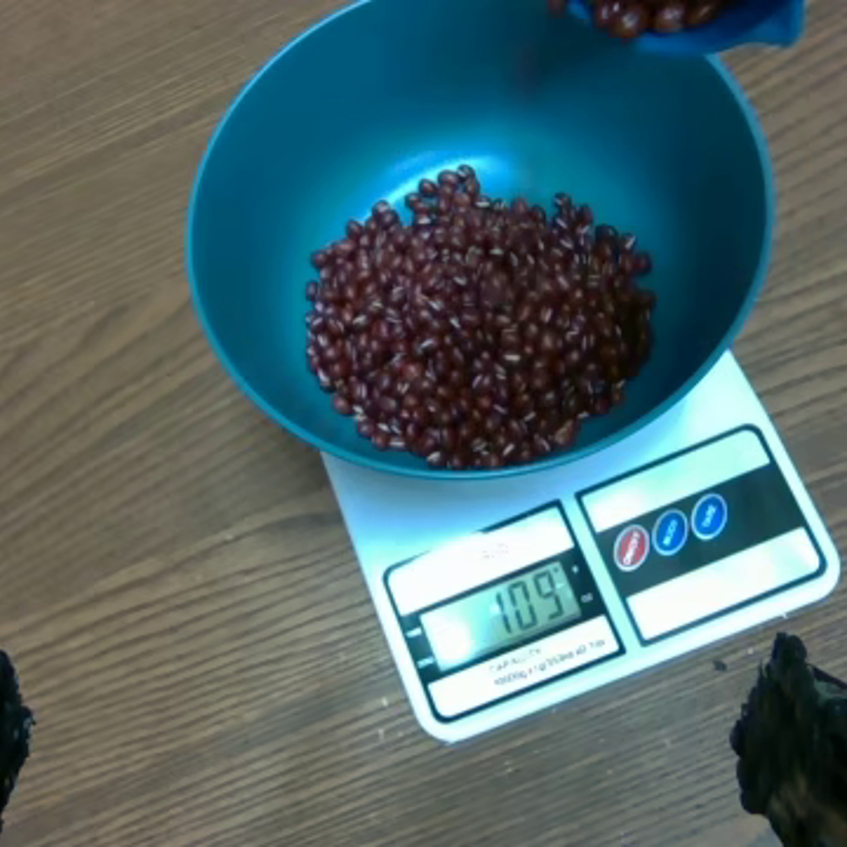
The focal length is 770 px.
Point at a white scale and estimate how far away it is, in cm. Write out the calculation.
Position in the image: (561, 575)
Opposite edges: (374, 605), (788, 455)
Size in the image = √((788 − 374)² + (605 − 455)²) = 440 px
Actual size ≈ 15.3 cm
Depth = focal length × actual size ÷ size in the image = 770 × 15.3 ÷ 440 = 26.8 cm
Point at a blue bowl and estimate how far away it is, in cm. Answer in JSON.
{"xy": [419, 85], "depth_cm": 27.5}
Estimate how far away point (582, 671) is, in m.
0.256
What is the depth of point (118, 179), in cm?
37.2
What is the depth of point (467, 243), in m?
0.272
